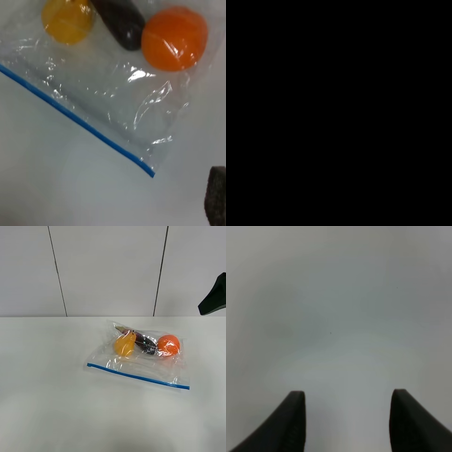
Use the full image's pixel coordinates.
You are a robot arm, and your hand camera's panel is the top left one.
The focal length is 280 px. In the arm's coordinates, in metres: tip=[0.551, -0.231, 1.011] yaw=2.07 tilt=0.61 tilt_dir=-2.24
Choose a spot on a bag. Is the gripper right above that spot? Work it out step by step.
Bag: pixel (91, 90)
Going straight down, the gripper lands at: (142, 168)
Error right in the image ≈ -0.070 m
Error up in the image ≈ 0.112 m
Image right, in the arm's axes = (cos(yaw), sin(yaw)) = (cos(2.07), sin(2.07)) = (-0.479, 0.878)
Image up, in the arm's axes = (-sin(yaw), cos(yaw)) = (-0.878, -0.479)
Move = error right · image right + error up · image up = -0.070 · (-0.479, 0.878) + 0.112 · (-0.878, -0.479) = (-0.065, -0.115) m
New position = tip + move = (0.551, -0.231) + (-0.065, -0.115) = (0.486, -0.346) m
Distance to move = √((-0.065)² + (-0.115)²) = 0.132 m
Lined up (within 0.02 m)? 0.132 ≥ 0.02, so no
